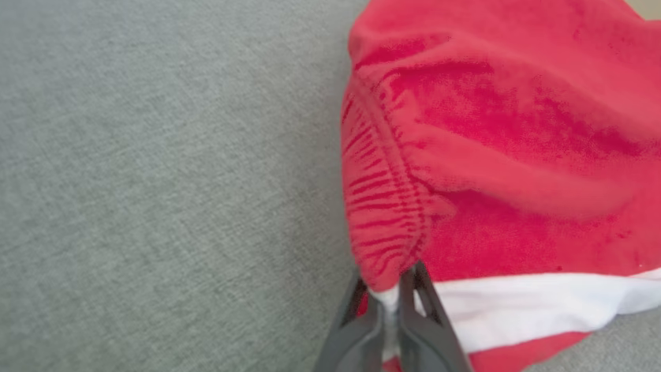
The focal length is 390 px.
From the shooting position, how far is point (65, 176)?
135 millimetres

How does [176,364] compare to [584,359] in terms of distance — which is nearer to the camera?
[176,364]

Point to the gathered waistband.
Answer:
(380,195)

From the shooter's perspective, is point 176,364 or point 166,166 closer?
point 176,364

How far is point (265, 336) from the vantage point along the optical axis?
113 mm

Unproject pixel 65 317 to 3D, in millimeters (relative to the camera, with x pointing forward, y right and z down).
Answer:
(107, -70, 35)

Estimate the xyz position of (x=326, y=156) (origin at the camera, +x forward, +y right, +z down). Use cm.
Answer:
(15.9, -0.2, -1.1)

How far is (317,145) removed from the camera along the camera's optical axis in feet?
0.53

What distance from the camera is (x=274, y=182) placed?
15.0 cm

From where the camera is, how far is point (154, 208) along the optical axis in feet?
0.44

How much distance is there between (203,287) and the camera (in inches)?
4.72

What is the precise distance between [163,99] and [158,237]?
0.176 feet

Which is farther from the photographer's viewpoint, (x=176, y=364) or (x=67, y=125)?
(x=67, y=125)

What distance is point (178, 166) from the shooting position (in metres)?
0.14

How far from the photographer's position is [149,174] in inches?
5.56

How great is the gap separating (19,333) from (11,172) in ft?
0.19
